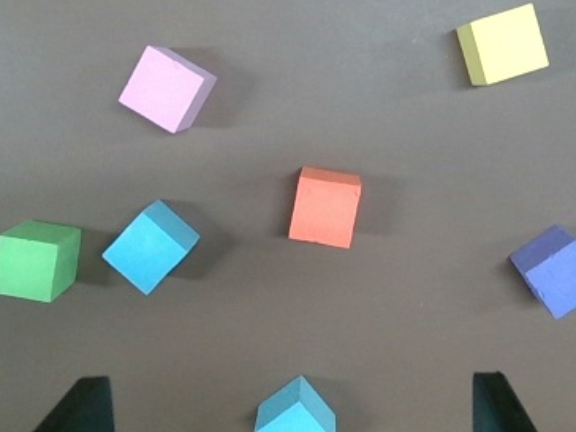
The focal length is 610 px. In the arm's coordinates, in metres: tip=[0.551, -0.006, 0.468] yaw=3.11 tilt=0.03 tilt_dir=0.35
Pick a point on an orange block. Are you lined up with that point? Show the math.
Orange block: pixel (328, 195)
Going straight down, the gripper lands at: (332, 158)
Gap right in the picture ≈ -0.003 m
Gap up in the picture ≈ -0.027 m
Picture right, in the arm's axes = (cos(yaw), sin(yaw)) = (cos(3.11), sin(3.11)) = (-1.000, 0.032)
Picture up, in the arm's axes = (-sin(yaw), cos(yaw)) = (-0.032, -1.000)
Move = gap right × picture right + gap up × picture up = -0.003 × (-1.000, 0.032) + (-0.027) × (-0.032, -1.000) = (0.004, 0.027) m
Target = tip + move = (0.551, -0.006) + (0.004, 0.027) = (0.555, 0.021) m
Length of the move = √(0.004² + 0.027²) = 0.027 m
Lined up (within 0.02 m)? 0.027 ≥ 0.02, so no
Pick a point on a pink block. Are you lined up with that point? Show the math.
Pink block: pixel (166, 89)
Going straight down, the gripper lands at: (332, 158)
Gap right in the picture ≈ -0.148 m
Gap up in the picture ≈ 0.074 m
Picture right, in the arm's axes = (cos(yaw), sin(yaw)) = (cos(3.11), sin(3.11)) = (-1.000, 0.032)
Picture up, in the arm's axes = (-sin(yaw), cos(yaw)) = (-0.032, -1.000)
Move = gap right × picture right + gap up × picture up = -0.148 × (-1.000, 0.032) + 0.074 × (-0.032, -1.000) = (0.146, -0.079) m
Target = tip + move = (0.551, -0.006) + (0.146, -0.079) = (0.697, -0.085) m
Length of the move = √(0.146² + (-0.079)²) = 0.166 m
Lined up (within 0.02 m)? 0.166 ≥ 0.02, so no
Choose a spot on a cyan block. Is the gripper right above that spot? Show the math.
Cyan block: pixel (157, 242)
Going straight down, the gripper lands at: (332, 158)
Gap right in the picture ≈ -0.167 m
Gap up in the picture ≈ -0.070 m
Picture right, in the arm's axes = (cos(yaw), sin(yaw)) = (cos(3.11), sin(3.11)) = (-1.000, 0.032)
Picture up, in the arm's axes = (-sin(yaw), cos(yaw)) = (-0.032, -1.000)
Move = gap right × picture right + gap up × picture up = -0.167 × (-1.000, 0.032) + (-0.070) × (-0.032, -1.000) = (0.169, 0.065) m
Target = tip + move = (0.551, -0.006) + (0.169, 0.065) = (0.720, 0.059) m
Length of the move = √(0.169² + 0.065²) = 0.181 m
Lined up (within 0.02 m)? 0.181 ≥ 0.02, so no
